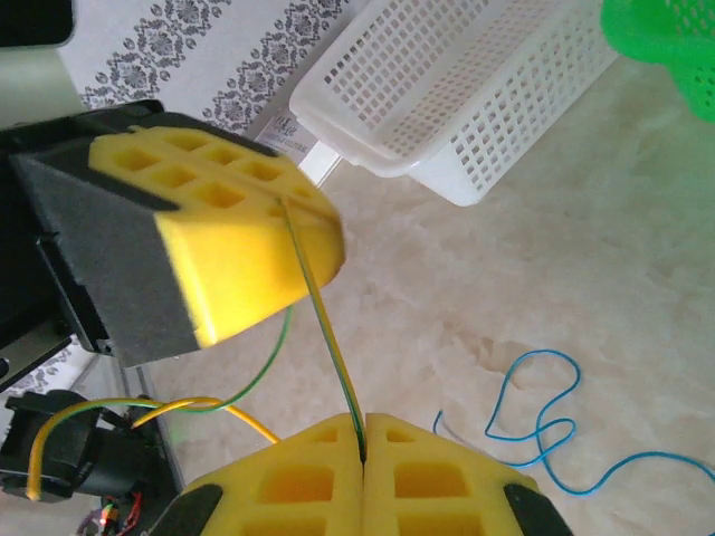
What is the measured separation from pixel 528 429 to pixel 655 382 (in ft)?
0.24

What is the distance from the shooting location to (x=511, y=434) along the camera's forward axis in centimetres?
26.9

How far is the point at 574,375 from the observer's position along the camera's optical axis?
263mm

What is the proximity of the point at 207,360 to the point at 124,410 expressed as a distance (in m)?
0.15

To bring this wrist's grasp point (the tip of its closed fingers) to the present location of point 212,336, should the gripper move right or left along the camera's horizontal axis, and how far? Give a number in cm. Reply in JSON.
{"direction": "left", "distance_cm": 3.4}

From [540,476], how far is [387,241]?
24.2 centimetres

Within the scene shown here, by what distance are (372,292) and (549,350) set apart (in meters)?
0.17

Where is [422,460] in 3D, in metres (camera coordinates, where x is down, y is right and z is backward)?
(0.030, 0.011, -0.071)

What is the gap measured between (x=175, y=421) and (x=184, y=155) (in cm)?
45.3

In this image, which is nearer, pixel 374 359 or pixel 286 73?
pixel 374 359

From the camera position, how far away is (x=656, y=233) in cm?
27.5

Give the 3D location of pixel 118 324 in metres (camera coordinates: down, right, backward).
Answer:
(0.013, -0.061, -0.112)

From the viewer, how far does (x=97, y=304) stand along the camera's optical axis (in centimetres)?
11.1

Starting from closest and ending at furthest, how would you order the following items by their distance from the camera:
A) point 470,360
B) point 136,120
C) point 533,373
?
point 136,120
point 533,373
point 470,360

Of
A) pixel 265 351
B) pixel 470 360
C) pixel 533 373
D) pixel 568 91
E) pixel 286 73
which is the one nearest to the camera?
pixel 533 373

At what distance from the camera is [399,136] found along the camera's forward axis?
0.49 meters

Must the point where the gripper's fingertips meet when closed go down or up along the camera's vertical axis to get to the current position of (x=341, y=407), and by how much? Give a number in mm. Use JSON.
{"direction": "down", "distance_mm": 74}

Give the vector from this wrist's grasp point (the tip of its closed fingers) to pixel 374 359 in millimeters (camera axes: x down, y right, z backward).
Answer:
(36, 13, -270)

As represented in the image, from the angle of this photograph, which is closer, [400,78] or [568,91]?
[568,91]

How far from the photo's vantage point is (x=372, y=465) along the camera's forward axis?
0.07 metres

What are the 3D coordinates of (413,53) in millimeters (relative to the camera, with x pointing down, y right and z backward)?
(-247, 63, -491)

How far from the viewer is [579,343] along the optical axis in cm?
27.1

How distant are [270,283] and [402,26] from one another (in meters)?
0.47

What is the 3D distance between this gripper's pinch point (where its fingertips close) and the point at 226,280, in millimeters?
45

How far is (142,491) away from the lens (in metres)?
0.45

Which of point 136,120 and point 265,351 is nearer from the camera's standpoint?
point 136,120

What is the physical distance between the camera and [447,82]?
485 mm
